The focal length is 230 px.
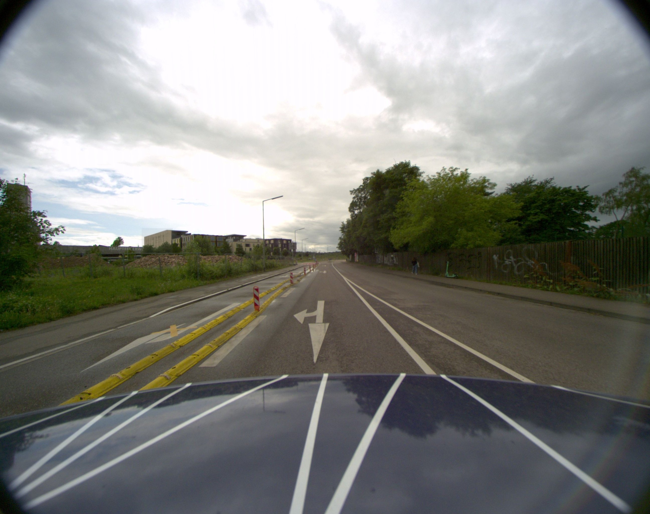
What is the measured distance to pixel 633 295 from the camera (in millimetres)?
7300

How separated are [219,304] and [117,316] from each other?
2.92m

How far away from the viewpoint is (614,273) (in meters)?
7.77

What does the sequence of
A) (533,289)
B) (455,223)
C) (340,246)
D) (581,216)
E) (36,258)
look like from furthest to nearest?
(340,246)
(581,216)
(455,223)
(36,258)
(533,289)

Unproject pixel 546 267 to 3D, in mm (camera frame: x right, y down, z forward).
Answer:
(9622, 352, 9988)

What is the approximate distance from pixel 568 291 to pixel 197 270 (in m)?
18.5

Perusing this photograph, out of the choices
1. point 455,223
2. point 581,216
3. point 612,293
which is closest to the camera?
point 612,293

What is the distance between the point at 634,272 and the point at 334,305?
9644mm

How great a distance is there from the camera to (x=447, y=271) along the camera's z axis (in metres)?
15.8

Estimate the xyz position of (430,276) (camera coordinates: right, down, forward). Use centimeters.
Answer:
(827, 133, 1811)

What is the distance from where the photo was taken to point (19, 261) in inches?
379

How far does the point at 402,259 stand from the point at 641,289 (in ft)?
60.3

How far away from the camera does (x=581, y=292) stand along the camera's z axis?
8.56 m

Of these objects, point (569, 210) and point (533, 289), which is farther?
point (569, 210)

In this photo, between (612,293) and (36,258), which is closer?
(612,293)

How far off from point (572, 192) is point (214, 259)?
68.7 metres

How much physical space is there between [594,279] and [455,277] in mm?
6820

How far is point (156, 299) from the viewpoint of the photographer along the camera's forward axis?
380 inches

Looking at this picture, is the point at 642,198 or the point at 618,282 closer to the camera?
the point at 618,282

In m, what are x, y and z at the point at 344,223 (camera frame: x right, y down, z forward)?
(5.41, -10.38, 66.83)

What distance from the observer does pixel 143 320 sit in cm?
658

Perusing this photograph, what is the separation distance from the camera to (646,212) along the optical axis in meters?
46.1

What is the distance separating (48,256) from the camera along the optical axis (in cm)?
1117
